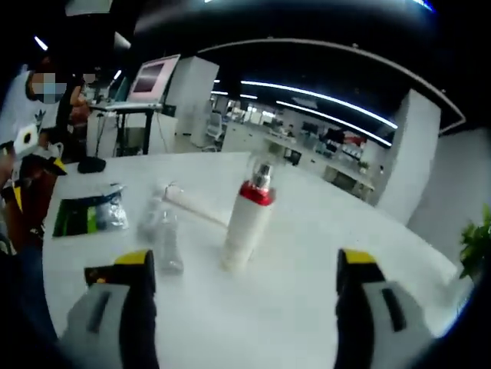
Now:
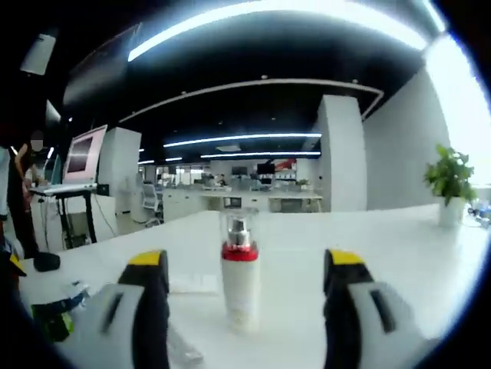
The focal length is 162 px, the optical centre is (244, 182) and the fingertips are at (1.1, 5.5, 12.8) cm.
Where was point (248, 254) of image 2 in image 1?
[263, 198]
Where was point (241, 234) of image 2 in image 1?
[264, 178]
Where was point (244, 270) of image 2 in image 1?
[254, 211]
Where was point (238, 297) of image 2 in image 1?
[239, 232]
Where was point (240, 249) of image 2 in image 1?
[258, 191]
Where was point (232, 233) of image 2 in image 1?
[257, 174]
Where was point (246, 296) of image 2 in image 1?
[246, 235]
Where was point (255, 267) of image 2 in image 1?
[265, 212]
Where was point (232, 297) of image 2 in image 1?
[233, 231]
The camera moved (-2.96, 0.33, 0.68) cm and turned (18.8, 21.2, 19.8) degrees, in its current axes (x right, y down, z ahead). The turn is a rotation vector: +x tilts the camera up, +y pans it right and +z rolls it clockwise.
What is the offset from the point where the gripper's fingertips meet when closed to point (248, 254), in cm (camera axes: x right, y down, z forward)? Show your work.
Same point in image 1: (263, 198)
Lens distortion: small
With the camera's turn undone = (263, 198) rotated by (-18.8, -21.2, -19.8) degrees = (217, 259)
Disparity in x = 217 - 248 = -31 px
Pixels from centre = 217 - 244 = -27 px
Depth = (focal length × move right - pixels from centre × move ahead) / disparity = (162 × (-2.96) - (-27) × 0.68) / (-31) = (-479.52 - (-18.36)) / (-31) = -461.16 / (-31) = 14.9 cm
Right of the camera ≈ 0.4 cm
Down from the camera ≈ 7.2 cm
From the fingertips = (right, down, depth) - fingertips = (0.4, 7.2, 14.9) - (1.1, 5.5, 12.8) = (-0.7, 1.7, 2.1) cm
Between the fingers? no
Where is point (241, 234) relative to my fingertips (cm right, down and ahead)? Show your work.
Same point in image 1: (264, 178)
Lens distortion: small
With the camera's turn undone = (264, 178) rotated by (-18.8, -21.2, -19.8) degrees = (210, 237)
Disparity in x = 210 - 241 = -31 px
Pixels from centre = 210 - 244 = -34 px
Depth = (focal length × move right - pixels from centre × move ahead) / disparity = (162 × (-2.96) - (-34) × 0.68) / (-31) = (-479.52 - (-23.12)) / (-31) = -456.4 / (-31) = 14.7 cm
Right of the camera ≈ -0.3 cm
Down from the camera ≈ 4.9 cm
From the fingertips = (right, down, depth) - fingertips = (-0.3, 4.9, 14.7) - (1.1, 5.5, 12.8) = (-1.4, -0.6, 1.9) cm
Between the fingers? no
